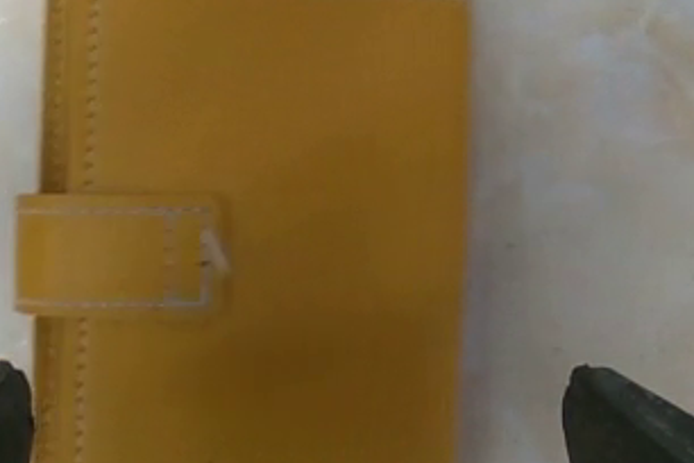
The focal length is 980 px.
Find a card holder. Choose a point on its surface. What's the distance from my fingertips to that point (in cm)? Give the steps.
Where the fingertips would meet: pixel (301, 389), depth ≈ 14.9 cm
Card holder: pixel (273, 273), depth ≈ 17.4 cm
Forward = object depth - fingertip depth = 17.4 - 14.9 = 2.5 cm
Right of the fingertips ≈ -0.6 cm
Down from the fingertips ≈ -1.7 cm
Total distance = √(forward² + right² + down²) = √(2.5² + (-0.6)² + (-1.7)²) = 3.1 cm
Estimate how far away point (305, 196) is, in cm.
17.5
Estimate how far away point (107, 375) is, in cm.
17.2
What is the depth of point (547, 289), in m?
0.195
